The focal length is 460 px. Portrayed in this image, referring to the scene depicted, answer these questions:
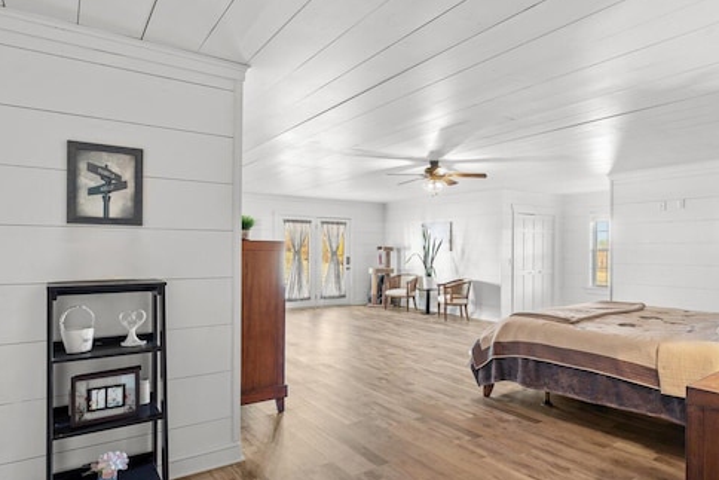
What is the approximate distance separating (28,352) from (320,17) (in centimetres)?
215

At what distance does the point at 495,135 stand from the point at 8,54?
3.61m

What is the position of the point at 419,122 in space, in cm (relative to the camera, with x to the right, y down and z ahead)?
(52, -100, 399)

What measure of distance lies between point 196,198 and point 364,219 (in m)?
8.06

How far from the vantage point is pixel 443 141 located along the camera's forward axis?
4.68 metres

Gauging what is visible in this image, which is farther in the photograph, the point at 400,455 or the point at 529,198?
the point at 529,198

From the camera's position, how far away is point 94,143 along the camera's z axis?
251 cm

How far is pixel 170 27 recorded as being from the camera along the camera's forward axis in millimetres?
2436

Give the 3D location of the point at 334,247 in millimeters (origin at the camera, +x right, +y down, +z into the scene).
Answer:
(-526, 182, 10407)

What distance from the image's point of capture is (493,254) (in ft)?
27.0

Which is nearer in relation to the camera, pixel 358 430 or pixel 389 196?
pixel 358 430

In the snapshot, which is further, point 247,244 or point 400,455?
point 247,244

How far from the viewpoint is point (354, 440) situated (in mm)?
3072

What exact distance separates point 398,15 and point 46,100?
5.82 feet

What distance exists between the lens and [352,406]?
3735 mm

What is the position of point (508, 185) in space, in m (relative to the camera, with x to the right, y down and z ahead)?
(2.50, -0.91, 7.62)

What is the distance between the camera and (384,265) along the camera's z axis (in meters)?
10.7

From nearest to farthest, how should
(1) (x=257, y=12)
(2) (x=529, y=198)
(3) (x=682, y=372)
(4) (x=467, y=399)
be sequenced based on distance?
(1) (x=257, y=12)
(3) (x=682, y=372)
(4) (x=467, y=399)
(2) (x=529, y=198)

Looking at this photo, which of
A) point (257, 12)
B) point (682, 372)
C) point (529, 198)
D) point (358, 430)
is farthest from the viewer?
point (529, 198)

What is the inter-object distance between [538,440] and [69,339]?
2.80 metres

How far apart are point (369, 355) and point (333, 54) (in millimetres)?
3753

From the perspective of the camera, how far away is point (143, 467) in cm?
250

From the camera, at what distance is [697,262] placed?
5584 millimetres
